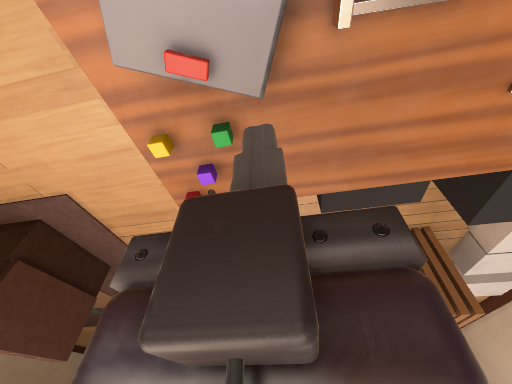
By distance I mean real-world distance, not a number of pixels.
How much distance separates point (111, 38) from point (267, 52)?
143 millimetres

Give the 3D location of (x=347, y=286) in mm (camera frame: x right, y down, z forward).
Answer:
(23, 24, 56)

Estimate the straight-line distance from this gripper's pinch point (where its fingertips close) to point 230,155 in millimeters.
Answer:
225

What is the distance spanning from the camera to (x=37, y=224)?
1.725m

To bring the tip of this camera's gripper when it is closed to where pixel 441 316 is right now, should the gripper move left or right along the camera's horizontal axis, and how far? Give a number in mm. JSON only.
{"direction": "right", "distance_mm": 37}

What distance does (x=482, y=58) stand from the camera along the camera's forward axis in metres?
0.266

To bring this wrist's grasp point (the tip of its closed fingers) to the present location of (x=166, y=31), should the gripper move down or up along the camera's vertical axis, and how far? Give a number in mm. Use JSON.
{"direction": "up", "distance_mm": 109}

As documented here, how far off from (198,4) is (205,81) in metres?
0.061

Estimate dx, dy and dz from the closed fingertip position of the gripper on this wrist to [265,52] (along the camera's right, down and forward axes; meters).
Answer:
(0.005, -0.098, 0.055)

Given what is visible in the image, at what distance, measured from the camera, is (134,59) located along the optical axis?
214 mm

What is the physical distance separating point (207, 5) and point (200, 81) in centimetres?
6.3

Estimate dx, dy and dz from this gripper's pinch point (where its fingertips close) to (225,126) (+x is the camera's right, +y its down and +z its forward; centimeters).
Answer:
(-4.8, -6.0, 16.4)

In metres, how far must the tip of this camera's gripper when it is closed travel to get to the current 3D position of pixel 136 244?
0.103

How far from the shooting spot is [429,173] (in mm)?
398

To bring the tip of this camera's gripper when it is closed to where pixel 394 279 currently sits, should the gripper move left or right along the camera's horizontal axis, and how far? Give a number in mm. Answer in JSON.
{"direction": "right", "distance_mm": 31}

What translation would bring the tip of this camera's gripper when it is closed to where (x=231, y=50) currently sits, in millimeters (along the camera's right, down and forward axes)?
(-27, -99, 54)

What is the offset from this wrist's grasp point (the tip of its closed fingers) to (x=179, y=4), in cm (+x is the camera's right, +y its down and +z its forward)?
(-6.8, -12.2, 3.0)

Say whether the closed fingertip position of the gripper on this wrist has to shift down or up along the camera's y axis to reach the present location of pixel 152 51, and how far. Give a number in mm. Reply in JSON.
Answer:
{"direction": "up", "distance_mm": 99}

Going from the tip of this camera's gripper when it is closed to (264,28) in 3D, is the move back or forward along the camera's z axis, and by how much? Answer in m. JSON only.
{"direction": "forward", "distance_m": 0.041}

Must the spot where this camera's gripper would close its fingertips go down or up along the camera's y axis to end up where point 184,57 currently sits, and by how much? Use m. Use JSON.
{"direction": "up", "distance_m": 0.087}
